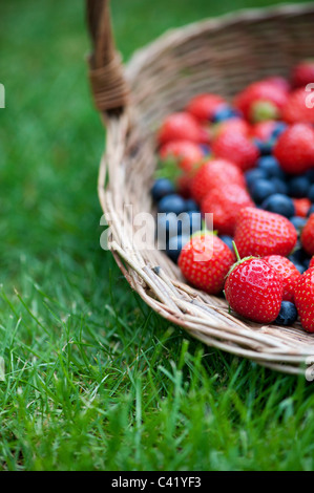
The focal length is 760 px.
Query: What depth would a depth sensor at the camera report for the red strawberry at (x=254, y=290), in m? Tell me briefly.
Result: It's about 0.354 meters away.
Query: How wide must the gripper open to fit around the red strawberry at (x=254, y=290), in m? Tell me briefly.
Result: 0.032 meters or so.
Query: Roughly how long would you say the blueberry at (x=279, y=205) is, in m? Tell me briefly.
Result: I'd put the blueberry at (x=279, y=205) at 0.018 meters.
Query: Estimate how far from the lens the blueberry at (x=279, y=205) is. (in m) Tell me briefly.
Result: The camera is 0.419 meters from the blueberry at (x=279, y=205).
